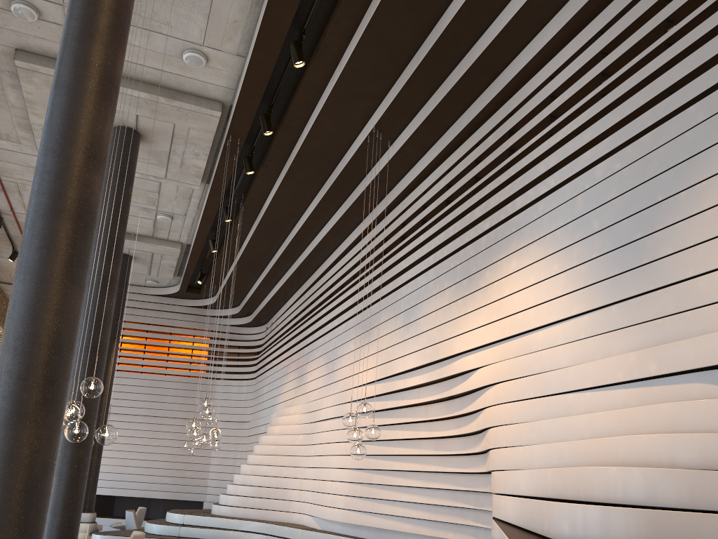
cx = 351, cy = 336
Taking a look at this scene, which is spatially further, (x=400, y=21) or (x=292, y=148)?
(x=292, y=148)

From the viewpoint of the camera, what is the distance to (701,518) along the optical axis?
2559 millimetres

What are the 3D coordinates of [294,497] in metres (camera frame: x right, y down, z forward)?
(-0.93, 2.61, 10.04)

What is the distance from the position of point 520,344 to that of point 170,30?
16.1ft

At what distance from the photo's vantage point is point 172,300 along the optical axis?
15999mm

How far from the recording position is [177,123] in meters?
8.05

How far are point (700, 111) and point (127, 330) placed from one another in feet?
47.4

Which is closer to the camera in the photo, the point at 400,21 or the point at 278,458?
the point at 400,21

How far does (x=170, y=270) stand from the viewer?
46.1 ft

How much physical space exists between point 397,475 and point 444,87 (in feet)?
14.4

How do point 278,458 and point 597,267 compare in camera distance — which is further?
point 278,458

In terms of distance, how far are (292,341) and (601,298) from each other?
8.57 meters

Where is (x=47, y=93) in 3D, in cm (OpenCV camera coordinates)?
(-373, -297, 757)

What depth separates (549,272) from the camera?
470cm

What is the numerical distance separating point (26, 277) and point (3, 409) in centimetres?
72

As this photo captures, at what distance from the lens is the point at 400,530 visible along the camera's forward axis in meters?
7.51

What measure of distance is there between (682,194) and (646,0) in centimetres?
156

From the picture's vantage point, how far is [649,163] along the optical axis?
3884mm

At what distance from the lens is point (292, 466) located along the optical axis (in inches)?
405

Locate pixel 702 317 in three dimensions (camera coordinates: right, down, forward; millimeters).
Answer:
(1911, -103, 3372)

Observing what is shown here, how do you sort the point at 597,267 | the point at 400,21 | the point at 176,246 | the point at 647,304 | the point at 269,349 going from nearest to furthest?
the point at 647,304 < the point at 597,267 < the point at 400,21 < the point at 176,246 < the point at 269,349

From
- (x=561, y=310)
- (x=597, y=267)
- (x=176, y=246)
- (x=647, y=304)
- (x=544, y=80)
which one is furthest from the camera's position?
(x=176, y=246)

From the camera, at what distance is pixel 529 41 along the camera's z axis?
17.4ft
